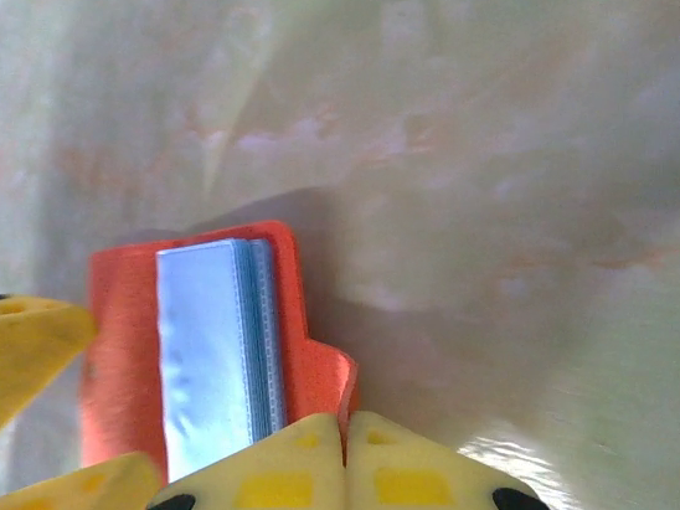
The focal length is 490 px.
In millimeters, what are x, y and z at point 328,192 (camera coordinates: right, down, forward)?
(-3, -17, 132)

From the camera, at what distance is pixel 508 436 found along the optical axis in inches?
4.00

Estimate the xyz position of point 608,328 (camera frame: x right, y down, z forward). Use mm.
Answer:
(49, 13, 89)

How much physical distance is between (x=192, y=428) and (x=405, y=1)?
0.438 feet

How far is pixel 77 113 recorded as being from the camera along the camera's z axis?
241 millimetres

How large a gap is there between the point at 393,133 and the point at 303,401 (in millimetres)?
74

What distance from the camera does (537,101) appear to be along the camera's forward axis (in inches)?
3.75

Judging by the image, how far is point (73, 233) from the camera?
0.247 metres

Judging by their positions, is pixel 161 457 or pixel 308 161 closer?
pixel 308 161

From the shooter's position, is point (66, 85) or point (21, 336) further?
point (66, 85)

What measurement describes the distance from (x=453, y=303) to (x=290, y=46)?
0.088 m

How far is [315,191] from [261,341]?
0.146ft

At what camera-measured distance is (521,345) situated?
3.90 inches

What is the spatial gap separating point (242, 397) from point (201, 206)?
0.072 meters

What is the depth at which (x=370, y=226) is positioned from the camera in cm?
12.3

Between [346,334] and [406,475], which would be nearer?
[406,475]

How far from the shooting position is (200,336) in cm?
14.5

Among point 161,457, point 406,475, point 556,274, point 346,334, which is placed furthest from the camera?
point 161,457

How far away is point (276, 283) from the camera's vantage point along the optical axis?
13.8cm

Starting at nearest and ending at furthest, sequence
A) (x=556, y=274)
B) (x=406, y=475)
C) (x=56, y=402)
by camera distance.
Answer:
(x=406, y=475) < (x=556, y=274) < (x=56, y=402)

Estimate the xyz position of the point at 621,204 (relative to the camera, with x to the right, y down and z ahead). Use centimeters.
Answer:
(5.0, -0.9, 8.6)

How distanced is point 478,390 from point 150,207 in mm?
148

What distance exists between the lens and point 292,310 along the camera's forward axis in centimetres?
13.5
